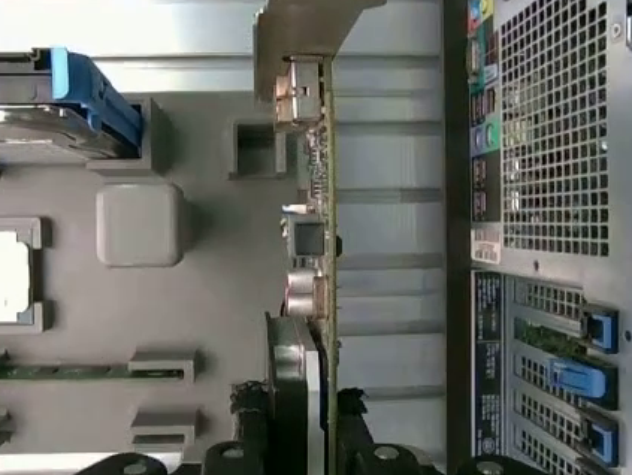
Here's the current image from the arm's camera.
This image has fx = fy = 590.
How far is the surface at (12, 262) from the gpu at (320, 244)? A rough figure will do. approx. 9 inches
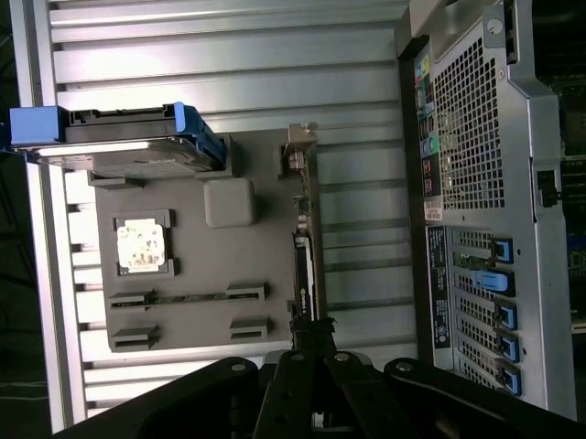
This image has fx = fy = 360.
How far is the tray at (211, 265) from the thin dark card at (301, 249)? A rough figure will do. approx. 5 inches
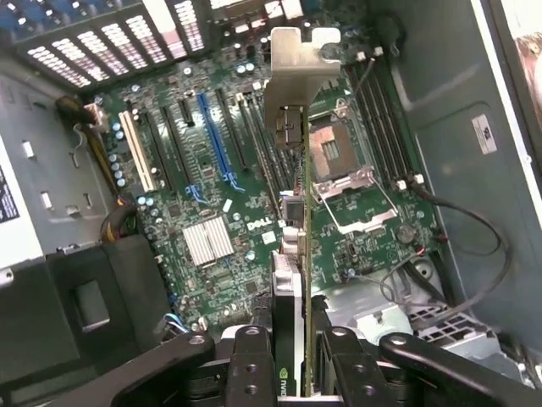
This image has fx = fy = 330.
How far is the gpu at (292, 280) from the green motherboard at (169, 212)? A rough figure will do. approx. 10 inches
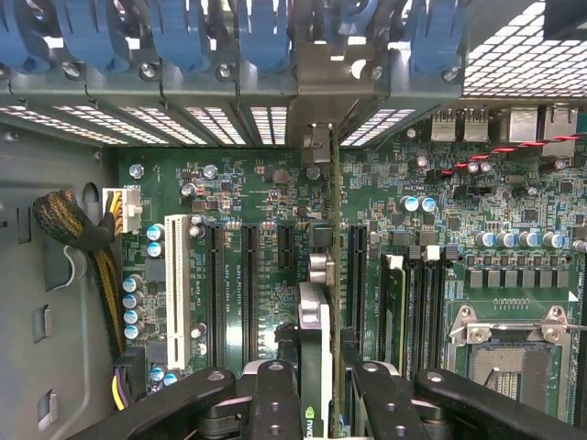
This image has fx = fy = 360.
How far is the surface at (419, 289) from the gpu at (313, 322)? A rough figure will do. approx. 4 inches
